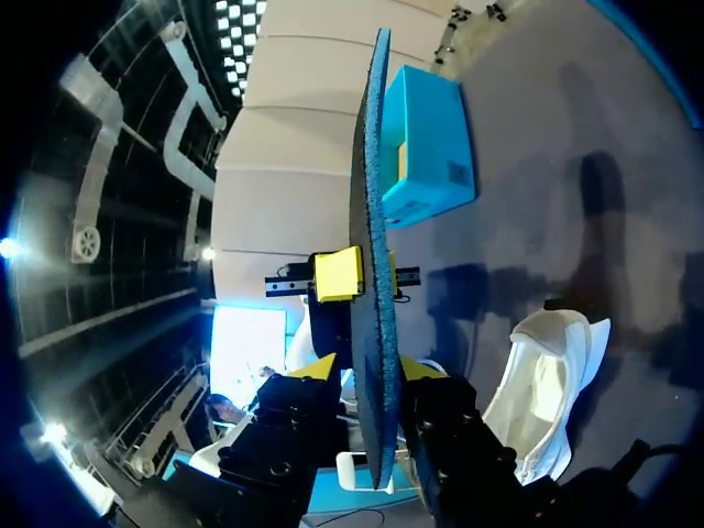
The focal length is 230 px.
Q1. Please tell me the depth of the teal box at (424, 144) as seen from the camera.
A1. I'd say 33.8 centimeters.

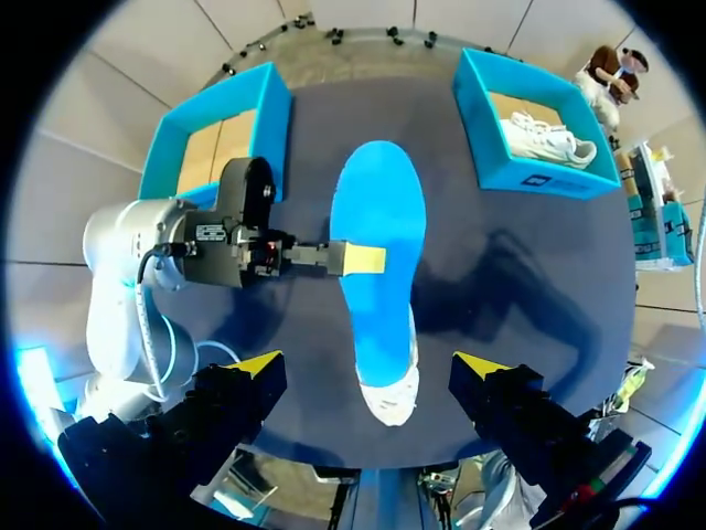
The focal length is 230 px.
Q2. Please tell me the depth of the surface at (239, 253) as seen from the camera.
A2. I'd say 15.0 centimeters.

